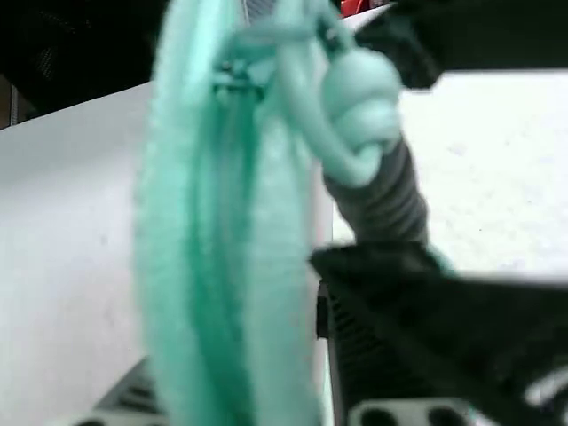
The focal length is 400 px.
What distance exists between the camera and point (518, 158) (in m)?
0.315

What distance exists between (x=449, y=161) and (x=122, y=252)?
0.261 meters

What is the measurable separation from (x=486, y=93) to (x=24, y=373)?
1.378ft

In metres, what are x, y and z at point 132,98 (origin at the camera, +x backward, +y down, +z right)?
(-0.413, -0.119, -0.155)

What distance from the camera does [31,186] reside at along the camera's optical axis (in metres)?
0.350

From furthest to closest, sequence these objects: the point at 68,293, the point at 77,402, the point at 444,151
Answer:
the point at 444,151, the point at 68,293, the point at 77,402

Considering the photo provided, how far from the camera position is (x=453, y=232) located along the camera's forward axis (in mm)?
280

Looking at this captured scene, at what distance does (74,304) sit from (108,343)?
4.3cm

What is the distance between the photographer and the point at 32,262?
0.301 m

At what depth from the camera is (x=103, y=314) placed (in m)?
0.269

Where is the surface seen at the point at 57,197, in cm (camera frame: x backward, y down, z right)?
(-33.9, -1.5, -19.1)

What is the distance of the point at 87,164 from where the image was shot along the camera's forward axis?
0.360 meters

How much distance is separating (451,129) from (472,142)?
2.2cm

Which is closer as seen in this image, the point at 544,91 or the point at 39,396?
the point at 39,396

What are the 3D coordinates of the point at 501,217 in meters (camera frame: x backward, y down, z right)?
(-0.283, 0.002, 0.154)

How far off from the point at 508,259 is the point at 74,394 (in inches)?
11.16

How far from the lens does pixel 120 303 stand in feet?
0.892

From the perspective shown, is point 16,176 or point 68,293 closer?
point 68,293

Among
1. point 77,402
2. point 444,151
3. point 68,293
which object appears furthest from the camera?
point 444,151

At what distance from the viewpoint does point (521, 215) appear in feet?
0.929

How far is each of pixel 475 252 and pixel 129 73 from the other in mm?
431

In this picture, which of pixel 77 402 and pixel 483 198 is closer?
pixel 77 402

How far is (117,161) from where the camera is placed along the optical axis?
1.179 feet
